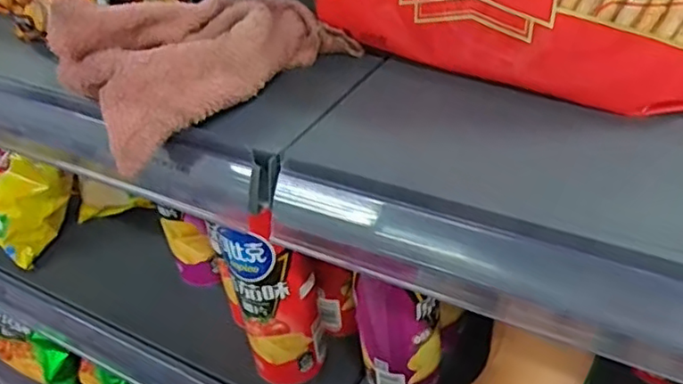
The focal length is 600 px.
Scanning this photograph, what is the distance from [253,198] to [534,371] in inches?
8.38

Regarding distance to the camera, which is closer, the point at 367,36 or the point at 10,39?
the point at 367,36

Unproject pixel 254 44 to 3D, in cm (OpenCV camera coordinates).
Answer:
(-5.3, -9.1, 37.4)

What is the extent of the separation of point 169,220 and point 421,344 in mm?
286

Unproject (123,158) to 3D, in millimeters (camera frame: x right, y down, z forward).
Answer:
(-121, -19, 340)

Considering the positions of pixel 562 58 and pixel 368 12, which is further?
pixel 368 12

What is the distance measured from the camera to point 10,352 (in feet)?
2.881

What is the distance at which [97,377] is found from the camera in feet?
2.728

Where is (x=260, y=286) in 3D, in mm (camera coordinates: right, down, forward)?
(-61, 72, 461)

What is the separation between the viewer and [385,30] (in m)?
0.393

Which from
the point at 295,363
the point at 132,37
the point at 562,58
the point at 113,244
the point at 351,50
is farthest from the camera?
the point at 113,244

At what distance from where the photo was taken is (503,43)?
34.7 cm

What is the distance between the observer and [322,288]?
535 mm

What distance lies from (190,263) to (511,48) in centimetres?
41.6

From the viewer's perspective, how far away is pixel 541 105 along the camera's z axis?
0.361 metres

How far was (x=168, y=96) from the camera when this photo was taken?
1.138 feet

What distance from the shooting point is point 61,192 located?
0.698m

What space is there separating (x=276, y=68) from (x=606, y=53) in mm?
199

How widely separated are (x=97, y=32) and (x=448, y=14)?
21.1 cm

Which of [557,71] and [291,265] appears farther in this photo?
[291,265]

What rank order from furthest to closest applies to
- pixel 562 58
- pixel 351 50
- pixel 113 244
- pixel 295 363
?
pixel 113 244 > pixel 295 363 > pixel 351 50 > pixel 562 58

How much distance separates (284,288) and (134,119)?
0.598 ft

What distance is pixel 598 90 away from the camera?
1.068 ft
